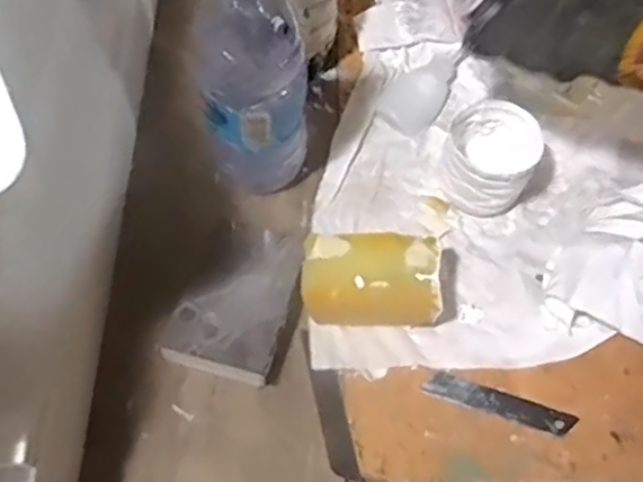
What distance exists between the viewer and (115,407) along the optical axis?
1.497ft

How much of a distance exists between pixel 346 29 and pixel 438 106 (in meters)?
0.109

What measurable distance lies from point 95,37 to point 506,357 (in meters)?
0.348

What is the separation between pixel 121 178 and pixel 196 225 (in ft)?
0.199

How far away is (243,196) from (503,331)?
0.208 meters

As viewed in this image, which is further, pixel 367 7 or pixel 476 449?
pixel 367 7

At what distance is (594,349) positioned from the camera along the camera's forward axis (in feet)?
1.567

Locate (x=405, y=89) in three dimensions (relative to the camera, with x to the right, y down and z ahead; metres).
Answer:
(0.064, -0.115, 0.541)

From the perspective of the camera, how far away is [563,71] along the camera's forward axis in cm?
39.7

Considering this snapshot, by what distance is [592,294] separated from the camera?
1.490 feet

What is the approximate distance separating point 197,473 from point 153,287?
0.406 feet

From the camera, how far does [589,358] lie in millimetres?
476

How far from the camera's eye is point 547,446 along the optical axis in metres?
0.448

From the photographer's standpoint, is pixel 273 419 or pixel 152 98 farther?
pixel 152 98

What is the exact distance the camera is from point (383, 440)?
0.447 meters

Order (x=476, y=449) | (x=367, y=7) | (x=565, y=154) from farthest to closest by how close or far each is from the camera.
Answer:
(x=367, y=7)
(x=565, y=154)
(x=476, y=449)

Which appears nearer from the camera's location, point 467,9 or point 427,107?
point 467,9

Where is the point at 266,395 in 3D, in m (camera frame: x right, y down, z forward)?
(-0.035, 0.099, 0.457)

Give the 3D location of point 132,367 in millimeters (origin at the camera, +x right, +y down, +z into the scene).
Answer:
(-121, 81, 464)

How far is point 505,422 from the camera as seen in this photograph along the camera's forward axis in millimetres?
452

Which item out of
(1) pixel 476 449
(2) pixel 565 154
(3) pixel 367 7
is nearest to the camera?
(1) pixel 476 449

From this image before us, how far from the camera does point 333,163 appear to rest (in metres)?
0.538

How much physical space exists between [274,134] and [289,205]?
0.262 feet
